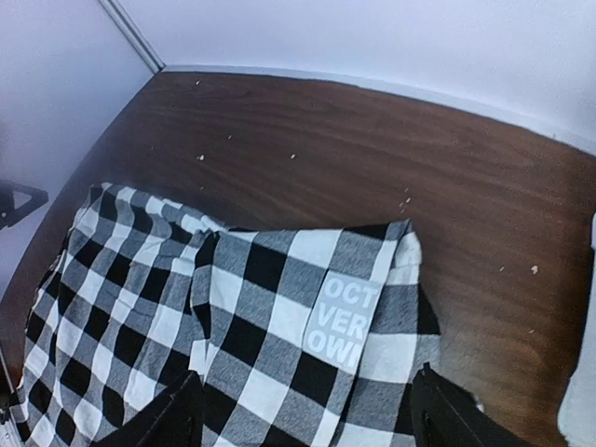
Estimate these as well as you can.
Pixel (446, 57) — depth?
Approx. 30.6 centimetres.
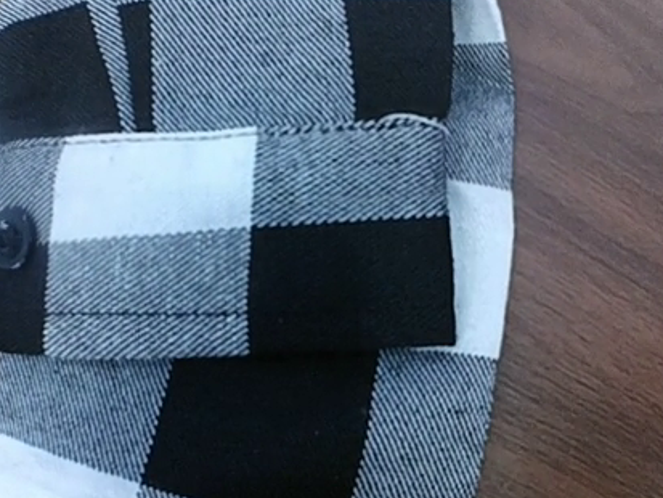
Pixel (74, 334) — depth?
Approx. 9.3 centimetres.
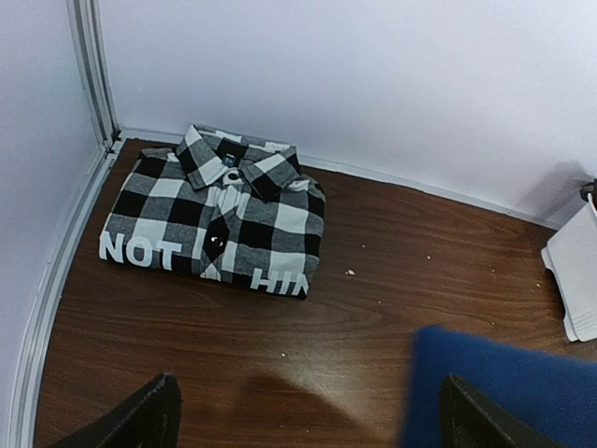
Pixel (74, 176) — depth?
Approx. 37.5 centimetres.
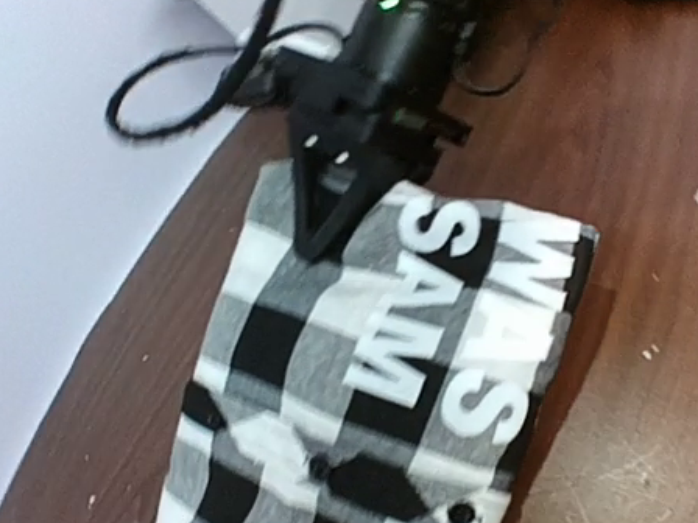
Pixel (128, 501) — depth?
Approx. 36.0 centimetres.
